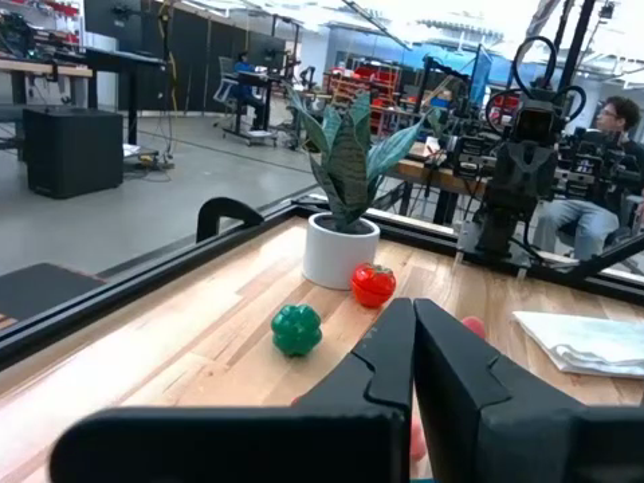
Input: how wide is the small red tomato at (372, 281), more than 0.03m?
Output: yes
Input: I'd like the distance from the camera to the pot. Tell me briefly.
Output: It's roughly 0.545m from the lens.
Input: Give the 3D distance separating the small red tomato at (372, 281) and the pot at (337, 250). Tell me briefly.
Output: Roughly 0.064m in a straight line.
